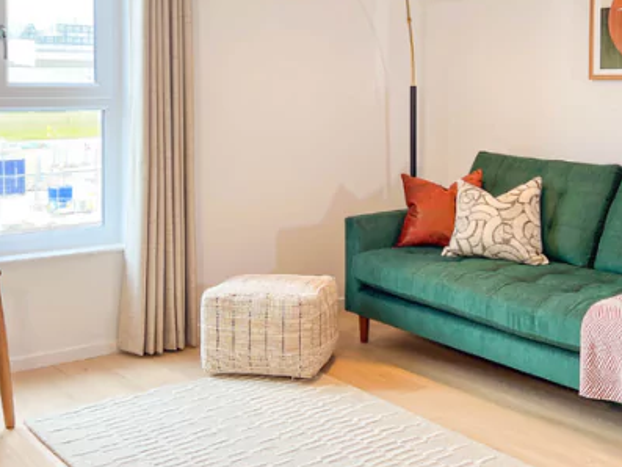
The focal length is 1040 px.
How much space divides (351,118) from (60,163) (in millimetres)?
1566

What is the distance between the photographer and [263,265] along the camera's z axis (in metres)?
5.13

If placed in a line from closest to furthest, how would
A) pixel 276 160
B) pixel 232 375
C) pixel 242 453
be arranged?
pixel 242 453, pixel 232 375, pixel 276 160

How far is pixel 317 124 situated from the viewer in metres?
5.24

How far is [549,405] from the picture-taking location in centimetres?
393

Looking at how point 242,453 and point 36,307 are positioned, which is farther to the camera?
point 36,307

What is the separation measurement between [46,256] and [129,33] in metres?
1.02

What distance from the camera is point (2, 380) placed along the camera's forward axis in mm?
3628

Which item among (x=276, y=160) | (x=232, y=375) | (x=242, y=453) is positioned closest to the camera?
(x=242, y=453)

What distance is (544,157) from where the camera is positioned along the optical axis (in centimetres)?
491

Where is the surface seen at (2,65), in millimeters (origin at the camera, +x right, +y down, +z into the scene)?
(-1265, -690, 4294)

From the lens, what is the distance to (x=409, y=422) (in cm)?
371

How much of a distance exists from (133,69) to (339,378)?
1.58 m

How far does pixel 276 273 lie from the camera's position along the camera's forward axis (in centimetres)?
519

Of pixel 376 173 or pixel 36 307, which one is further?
pixel 376 173

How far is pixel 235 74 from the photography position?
4.91 meters

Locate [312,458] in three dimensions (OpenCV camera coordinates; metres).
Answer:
(0.01, 0.73, 3.36)

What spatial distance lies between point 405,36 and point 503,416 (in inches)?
95.5

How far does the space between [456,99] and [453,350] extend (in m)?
1.35

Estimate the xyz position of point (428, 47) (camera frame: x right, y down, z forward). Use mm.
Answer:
(616, -972, 5466)

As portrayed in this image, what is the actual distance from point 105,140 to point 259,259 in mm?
968

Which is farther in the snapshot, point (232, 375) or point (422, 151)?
point (422, 151)

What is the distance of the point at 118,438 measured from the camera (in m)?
3.55
